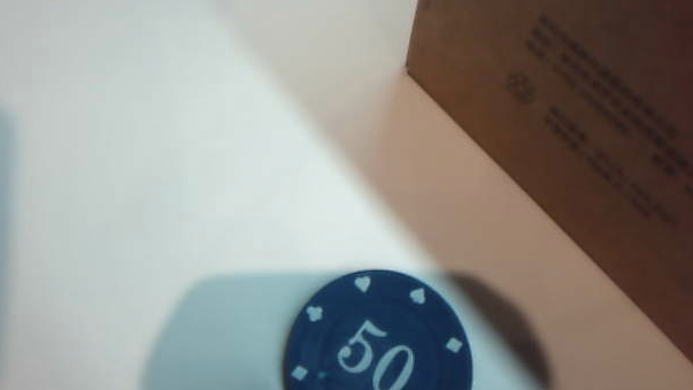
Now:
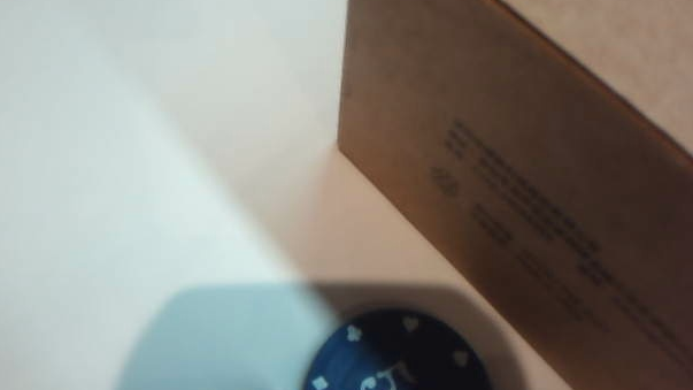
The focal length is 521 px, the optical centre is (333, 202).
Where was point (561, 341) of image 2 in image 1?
[623, 245]
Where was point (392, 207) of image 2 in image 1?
[457, 127]
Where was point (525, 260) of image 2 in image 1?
[596, 161]
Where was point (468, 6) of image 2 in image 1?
out of view
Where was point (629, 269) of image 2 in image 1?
out of view
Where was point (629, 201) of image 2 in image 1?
out of view
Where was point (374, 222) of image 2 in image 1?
[439, 140]
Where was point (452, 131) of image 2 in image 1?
[535, 30]
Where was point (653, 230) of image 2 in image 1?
out of view
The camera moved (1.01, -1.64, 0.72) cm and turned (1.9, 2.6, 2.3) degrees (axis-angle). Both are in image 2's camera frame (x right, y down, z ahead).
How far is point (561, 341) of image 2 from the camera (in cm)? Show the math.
Match in image 1: (623, 245)
Lens distortion: small
Corrected for the turn = (623, 245) rotated by (-1.9, -2.6, -2.3) degrees = (595, 250)
Disparity in y = 250 − 341 = -91 px
Pixels from centre = 250 − 202 = 48 px
Depth = (focal length × move down − pixels from centre × move ahead) / disparity = (521 × (-1.64) − 48 × 0.72) / (-91) = (-854.44 − 34.56) / (-91) = -889 / (-91) = 9.8 cm
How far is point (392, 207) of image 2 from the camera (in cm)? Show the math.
Match in image 1: (457, 127)
Lens distortion: small
Corrected for the turn = (457, 127) rotated by (-1.9, -2.6, -2.3) degrees = (429, 141)
Disparity in y = 141 − 207 = -66 px
Pixels from centre = 141 − 202 = -61 px
Depth = (focal length × move down − pixels from centre × move ahead) / disparity = (521 × (-1.64) − (-61) × 0.72) / (-66) = (-854.44 − (-43.92)) / (-66) = -810.52 / (-66) = 12.3 cm
